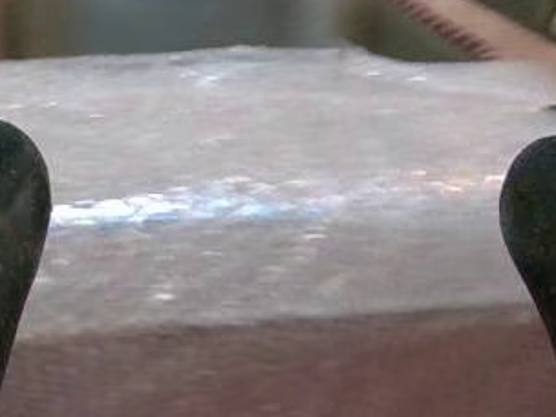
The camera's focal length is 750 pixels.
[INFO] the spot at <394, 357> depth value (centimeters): 43
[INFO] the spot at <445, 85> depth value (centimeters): 48
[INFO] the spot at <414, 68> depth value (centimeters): 50
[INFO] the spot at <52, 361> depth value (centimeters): 36
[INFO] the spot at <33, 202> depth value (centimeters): 10
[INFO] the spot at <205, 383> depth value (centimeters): 41
